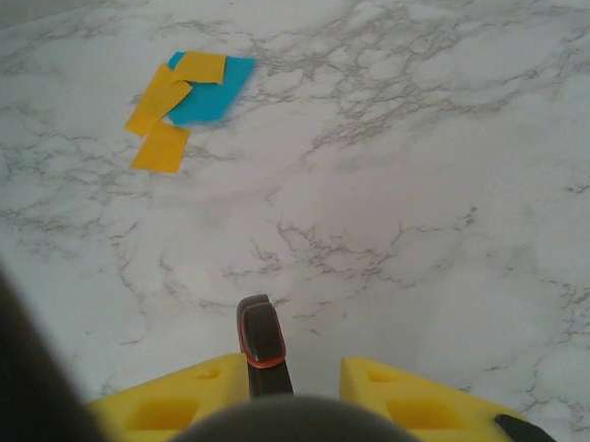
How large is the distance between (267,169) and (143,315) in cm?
15.4

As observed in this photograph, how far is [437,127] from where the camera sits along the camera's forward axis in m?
0.320

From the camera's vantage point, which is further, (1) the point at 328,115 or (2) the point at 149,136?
(2) the point at 149,136

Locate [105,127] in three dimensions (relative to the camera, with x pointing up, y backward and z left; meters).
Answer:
(0.093, -0.394, 0.189)

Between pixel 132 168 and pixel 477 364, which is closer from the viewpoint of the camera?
pixel 477 364

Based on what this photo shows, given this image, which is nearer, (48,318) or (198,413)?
(198,413)

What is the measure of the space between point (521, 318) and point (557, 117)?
0.159m

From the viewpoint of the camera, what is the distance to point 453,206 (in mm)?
293

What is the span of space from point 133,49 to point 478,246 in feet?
1.304

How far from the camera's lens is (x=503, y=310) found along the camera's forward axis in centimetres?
26.1

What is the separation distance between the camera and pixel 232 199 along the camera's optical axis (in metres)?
0.334

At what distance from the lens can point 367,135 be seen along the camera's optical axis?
0.331 m

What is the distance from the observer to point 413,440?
0.192ft

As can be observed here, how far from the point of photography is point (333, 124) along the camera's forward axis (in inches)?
13.43

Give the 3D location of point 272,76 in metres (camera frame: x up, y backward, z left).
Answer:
(0.137, -0.375, 0.021)

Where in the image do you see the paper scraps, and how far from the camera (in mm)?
(186, 102), 382 mm

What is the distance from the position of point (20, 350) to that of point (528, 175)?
0.419 meters

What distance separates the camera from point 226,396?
0.231 feet

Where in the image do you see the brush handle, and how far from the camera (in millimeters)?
(261, 345), 155 millimeters
